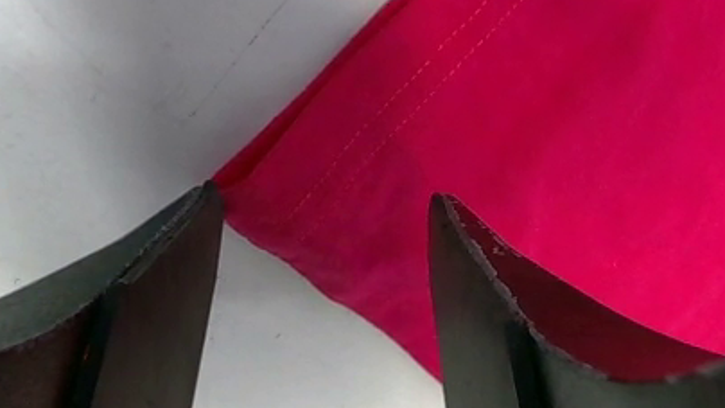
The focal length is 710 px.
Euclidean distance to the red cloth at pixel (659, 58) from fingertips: 9.3cm.
